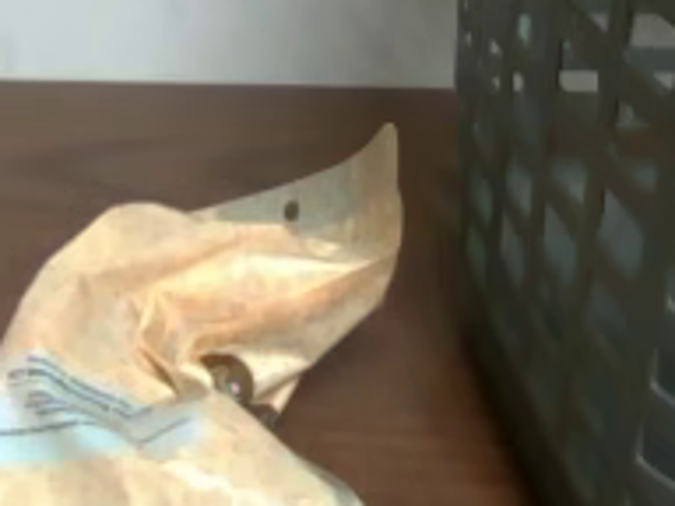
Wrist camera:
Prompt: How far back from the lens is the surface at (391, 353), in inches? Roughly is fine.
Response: 17 inches

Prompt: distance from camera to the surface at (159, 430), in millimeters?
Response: 302 millimeters

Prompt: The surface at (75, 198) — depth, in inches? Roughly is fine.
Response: 20 inches

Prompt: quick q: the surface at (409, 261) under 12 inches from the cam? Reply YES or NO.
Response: NO

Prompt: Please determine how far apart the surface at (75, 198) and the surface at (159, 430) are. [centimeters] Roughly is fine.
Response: 23 centimeters

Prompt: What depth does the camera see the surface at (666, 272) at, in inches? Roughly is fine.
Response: 10 inches

